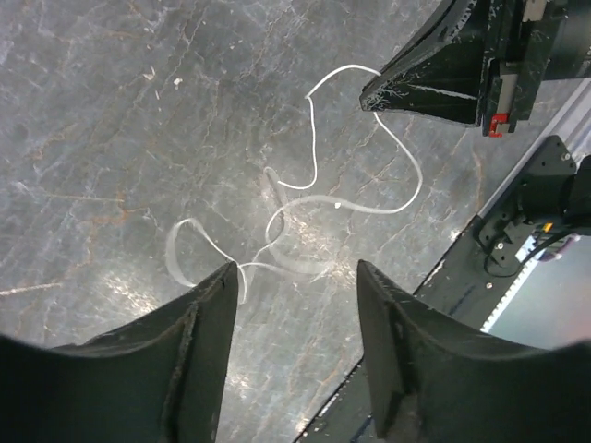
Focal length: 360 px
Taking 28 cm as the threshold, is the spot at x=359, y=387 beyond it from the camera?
Yes

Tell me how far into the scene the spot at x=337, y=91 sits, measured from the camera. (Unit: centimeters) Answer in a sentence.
Its depth is about 39.5 cm.

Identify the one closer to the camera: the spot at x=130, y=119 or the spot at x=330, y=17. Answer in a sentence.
The spot at x=130, y=119 is closer.

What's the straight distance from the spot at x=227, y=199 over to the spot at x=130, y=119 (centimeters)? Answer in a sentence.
That's roughly 11.4 cm.

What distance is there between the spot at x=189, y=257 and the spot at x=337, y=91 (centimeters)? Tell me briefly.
Looks like 23.5 cm.

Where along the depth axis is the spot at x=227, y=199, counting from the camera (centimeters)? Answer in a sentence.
I'd say 36.1 cm.

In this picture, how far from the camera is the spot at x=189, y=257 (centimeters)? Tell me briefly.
Somewhere near 35.1 cm.

